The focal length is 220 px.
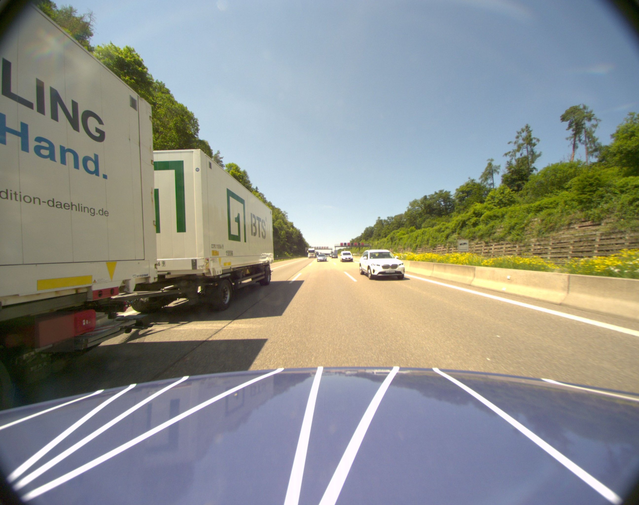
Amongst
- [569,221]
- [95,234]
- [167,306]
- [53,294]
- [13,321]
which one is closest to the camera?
[13,321]

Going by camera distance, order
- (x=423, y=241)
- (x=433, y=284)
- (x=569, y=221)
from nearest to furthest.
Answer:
(x=433, y=284) < (x=569, y=221) < (x=423, y=241)

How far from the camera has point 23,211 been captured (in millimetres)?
2070

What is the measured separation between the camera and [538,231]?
30770mm

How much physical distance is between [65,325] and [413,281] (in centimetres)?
1245

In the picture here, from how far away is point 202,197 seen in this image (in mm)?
5233

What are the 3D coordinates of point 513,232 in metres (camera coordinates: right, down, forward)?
(29.44, -3.40, 34.31)

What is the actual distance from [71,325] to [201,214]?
3.10 m

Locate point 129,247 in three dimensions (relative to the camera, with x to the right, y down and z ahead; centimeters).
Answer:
(-273, -11, 320)

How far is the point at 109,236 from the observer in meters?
2.90

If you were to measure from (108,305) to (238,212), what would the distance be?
5.05m

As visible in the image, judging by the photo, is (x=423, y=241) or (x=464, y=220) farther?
(x=423, y=241)

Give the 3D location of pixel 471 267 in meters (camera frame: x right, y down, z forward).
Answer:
(7.15, 0.58, 10.60)

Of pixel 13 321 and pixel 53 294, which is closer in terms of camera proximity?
pixel 13 321

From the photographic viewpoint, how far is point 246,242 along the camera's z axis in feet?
26.7

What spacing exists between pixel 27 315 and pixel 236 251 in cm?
513

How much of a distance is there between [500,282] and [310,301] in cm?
672

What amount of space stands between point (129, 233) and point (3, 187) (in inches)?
50.2

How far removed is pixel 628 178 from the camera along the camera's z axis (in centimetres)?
2283

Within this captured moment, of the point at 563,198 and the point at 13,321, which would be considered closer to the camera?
the point at 13,321

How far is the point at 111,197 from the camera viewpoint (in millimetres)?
2938

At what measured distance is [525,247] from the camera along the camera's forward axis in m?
32.4

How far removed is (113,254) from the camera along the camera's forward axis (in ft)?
9.69
